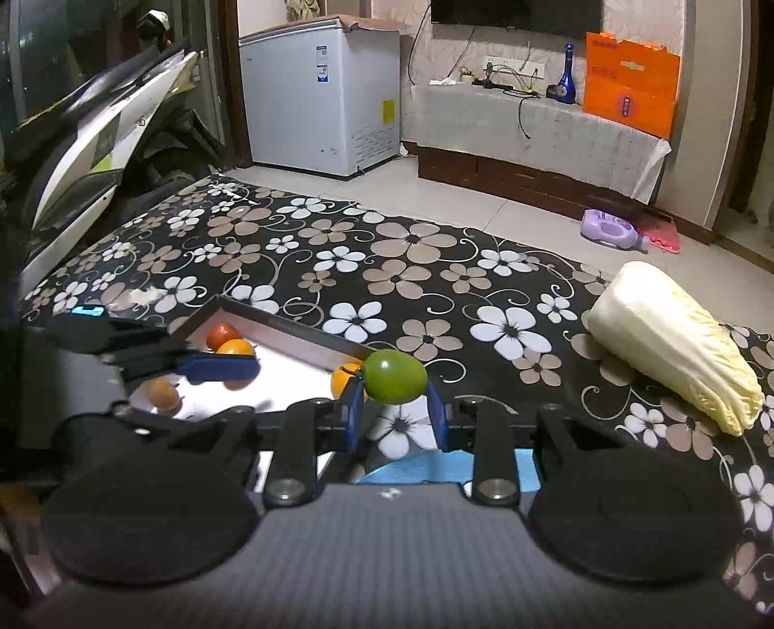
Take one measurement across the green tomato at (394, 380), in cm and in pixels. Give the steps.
Real size ≈ 2.3 cm
Endpoints: (394, 350), (394, 404)
Size in the image = 404 - 350 = 54 px
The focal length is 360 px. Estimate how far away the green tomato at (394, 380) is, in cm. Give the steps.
Depth = focal length × real size / size in the image = 360 × 2.3 / 54 = 15.3 cm
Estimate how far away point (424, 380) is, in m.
0.15
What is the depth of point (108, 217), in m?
0.86
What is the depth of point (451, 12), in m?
1.51
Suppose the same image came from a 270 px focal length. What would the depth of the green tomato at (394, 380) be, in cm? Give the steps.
Depth = focal length × real size / size in the image = 270 × 2.3 / 54 = 11.5 cm
